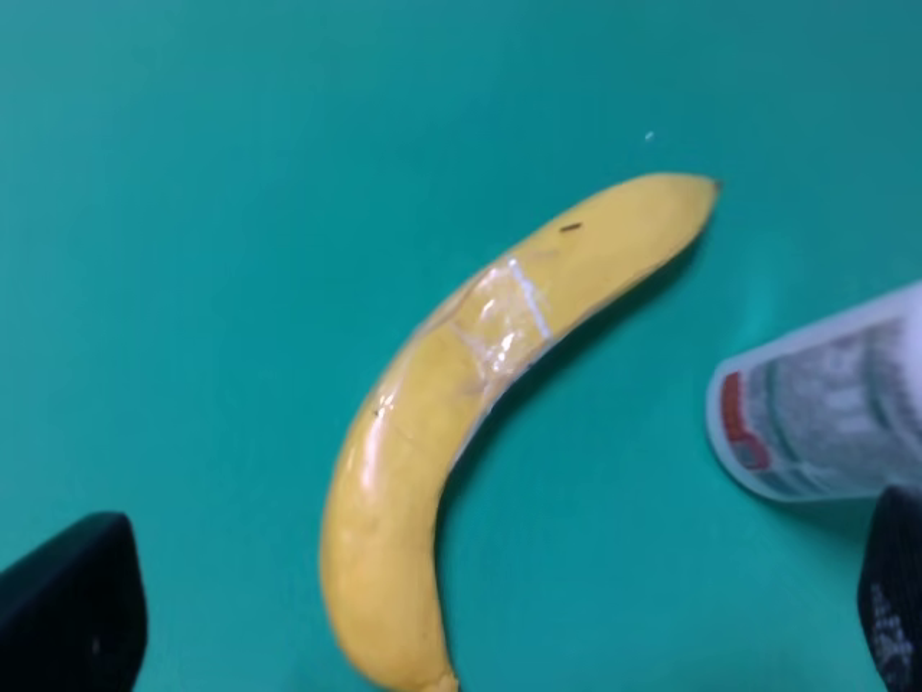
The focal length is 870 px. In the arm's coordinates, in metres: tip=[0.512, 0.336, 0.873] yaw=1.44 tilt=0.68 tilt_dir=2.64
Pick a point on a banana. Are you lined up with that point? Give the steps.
Banana: pixel (581, 260)
Going straight down, the gripper lands at: (363, 557)
Gap right in the image ~ 0.062 m
Gap up in the image ~ 0.084 m
Image right, in the arm's axes = (cos(yaw), sin(yaw)) = (cos(1.44), sin(1.44)) = (0.130, 0.991)
Image up, in the arm's axes = (-sin(yaw), cos(yaw)) = (-0.991, 0.130)
Move = gap right * image right + gap up * image up = 0.062 * (0.130, 0.991) + 0.084 * (-0.991, 0.130) = (-0.075, 0.072) m
New position = tip + move = (0.512, 0.336) + (-0.075, 0.072) = (0.437, 0.408) m
Length of the move = sqrt((-0.075)**2 + 0.072**2) = 0.104 m
Lined up (within 0.02 m)? 0.104 >= 0.02, so no
